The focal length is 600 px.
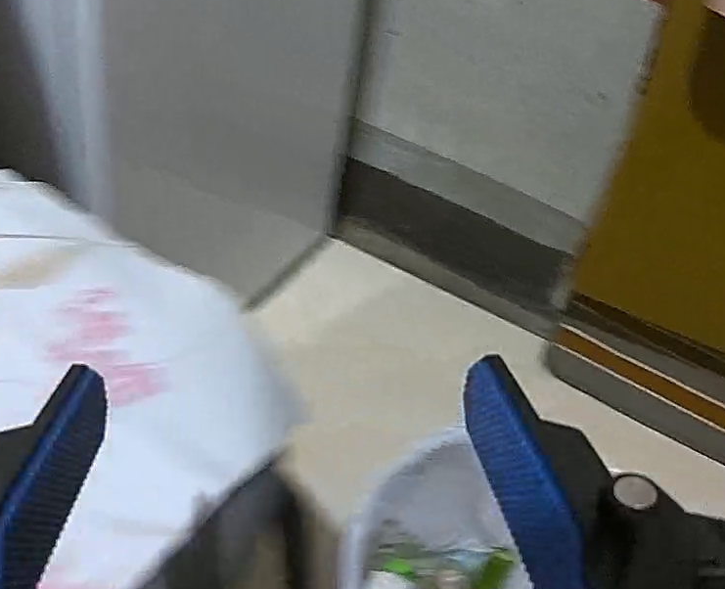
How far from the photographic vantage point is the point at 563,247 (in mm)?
989

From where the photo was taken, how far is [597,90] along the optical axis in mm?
824

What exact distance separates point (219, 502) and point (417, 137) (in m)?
0.893

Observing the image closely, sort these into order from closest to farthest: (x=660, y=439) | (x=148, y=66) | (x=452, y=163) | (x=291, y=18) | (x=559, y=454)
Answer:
(x=559, y=454), (x=148, y=66), (x=291, y=18), (x=660, y=439), (x=452, y=163)

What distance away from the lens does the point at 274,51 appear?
0.684 meters

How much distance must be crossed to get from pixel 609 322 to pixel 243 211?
65.5 cm

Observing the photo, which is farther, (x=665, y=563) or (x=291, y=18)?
(x=291, y=18)

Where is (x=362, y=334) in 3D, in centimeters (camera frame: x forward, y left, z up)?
(95.5, -0.1, -6.3)

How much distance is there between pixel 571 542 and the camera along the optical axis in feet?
0.244

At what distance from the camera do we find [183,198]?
0.655 m

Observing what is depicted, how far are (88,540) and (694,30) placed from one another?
82.3 cm

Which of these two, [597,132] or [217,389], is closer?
[217,389]

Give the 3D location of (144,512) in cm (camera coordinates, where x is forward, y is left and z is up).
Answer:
(19.0, 7.2, -7.7)

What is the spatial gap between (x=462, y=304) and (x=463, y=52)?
0.428 metres

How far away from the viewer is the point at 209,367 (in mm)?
244

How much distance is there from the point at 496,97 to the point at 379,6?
0.796 feet

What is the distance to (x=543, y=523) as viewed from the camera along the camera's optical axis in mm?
83

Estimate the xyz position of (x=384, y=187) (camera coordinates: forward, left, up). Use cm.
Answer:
(108.9, -4.1, 19.4)

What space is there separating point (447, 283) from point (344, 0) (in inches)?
20.80

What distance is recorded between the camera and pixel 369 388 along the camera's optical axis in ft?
2.861

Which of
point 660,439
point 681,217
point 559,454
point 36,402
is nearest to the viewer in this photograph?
point 559,454

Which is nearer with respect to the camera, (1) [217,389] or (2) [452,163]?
(1) [217,389]

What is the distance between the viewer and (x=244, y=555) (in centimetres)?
20.4
